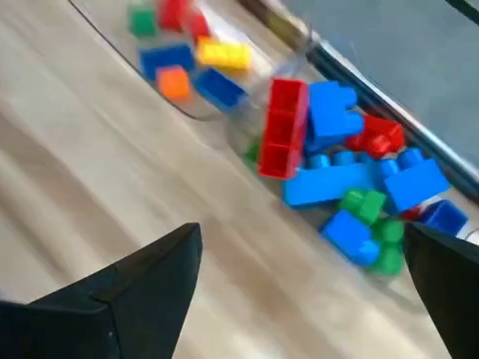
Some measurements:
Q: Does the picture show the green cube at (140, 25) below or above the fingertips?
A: above
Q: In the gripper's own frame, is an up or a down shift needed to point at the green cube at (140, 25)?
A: up
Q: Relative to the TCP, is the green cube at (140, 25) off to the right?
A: no
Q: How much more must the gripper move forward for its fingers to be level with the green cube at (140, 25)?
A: about 14.7 inches
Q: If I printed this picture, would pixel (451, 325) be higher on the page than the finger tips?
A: no
